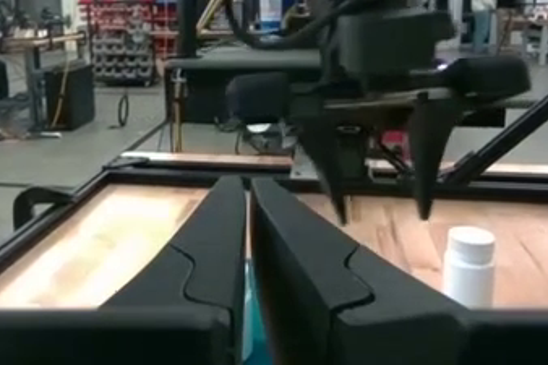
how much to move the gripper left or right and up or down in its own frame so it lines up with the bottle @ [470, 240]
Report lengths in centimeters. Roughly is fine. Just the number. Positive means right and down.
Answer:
[22, 20]
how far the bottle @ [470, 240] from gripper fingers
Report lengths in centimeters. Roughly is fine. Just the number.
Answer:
41
